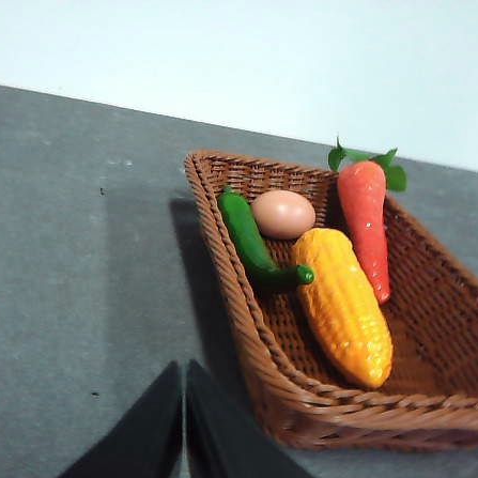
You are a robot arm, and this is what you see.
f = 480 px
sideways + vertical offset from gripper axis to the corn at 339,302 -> Move the gripper 9.5 centimetres right and 6.0 centimetres down.
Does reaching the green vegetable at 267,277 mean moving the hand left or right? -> Confirmed: right.
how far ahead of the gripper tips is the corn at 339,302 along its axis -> Roughly 16.7 centimetres ahead of the tips.
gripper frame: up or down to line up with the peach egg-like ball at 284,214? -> It's down in the gripper's frame.
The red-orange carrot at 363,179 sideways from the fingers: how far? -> About 15.7 centimetres right.
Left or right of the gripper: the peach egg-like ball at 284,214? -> Right, that's it.
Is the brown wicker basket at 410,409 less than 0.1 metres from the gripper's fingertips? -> no
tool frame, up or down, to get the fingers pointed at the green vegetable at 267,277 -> You'd move down.
